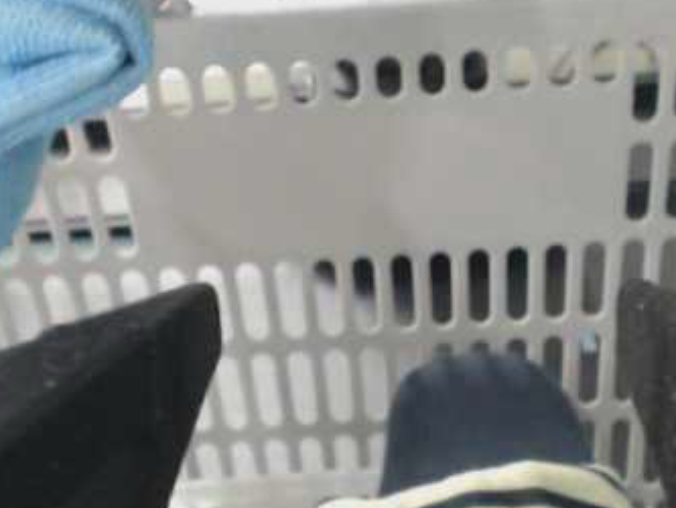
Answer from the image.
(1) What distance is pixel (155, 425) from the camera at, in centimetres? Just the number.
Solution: 13.2
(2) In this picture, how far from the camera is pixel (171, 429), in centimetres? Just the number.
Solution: 13.8
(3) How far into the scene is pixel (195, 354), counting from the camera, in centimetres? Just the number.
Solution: 14.7
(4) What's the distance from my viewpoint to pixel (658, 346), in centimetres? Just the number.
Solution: 13.4
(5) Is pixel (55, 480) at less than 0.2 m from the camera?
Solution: Yes
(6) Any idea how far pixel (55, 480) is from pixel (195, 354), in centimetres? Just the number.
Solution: 4.5
